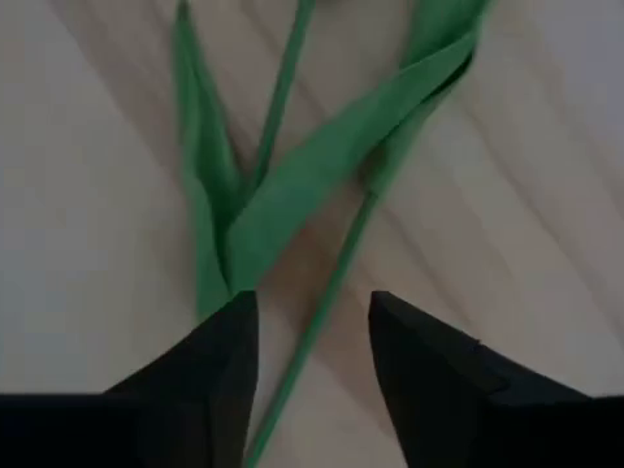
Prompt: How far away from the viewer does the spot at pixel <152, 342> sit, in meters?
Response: ~0.140 m

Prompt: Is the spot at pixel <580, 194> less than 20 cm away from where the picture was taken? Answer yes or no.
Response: Yes

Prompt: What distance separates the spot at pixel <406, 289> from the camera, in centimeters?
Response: ~14.3 cm

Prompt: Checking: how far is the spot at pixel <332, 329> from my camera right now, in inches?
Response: ~5.6 in

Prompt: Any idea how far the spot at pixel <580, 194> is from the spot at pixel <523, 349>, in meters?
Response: ~0.054 m

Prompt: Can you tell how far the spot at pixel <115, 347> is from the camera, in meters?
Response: ~0.139 m

